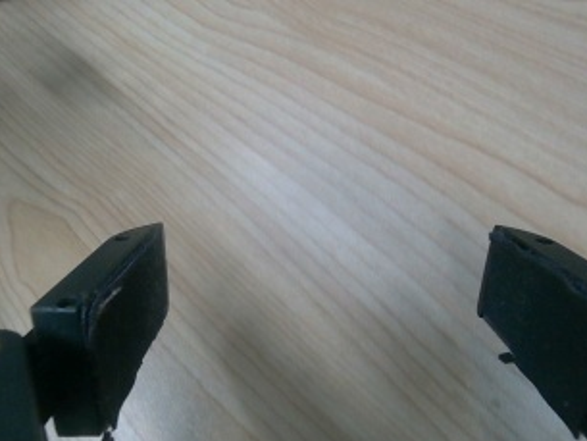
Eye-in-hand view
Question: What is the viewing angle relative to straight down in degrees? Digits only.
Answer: 29

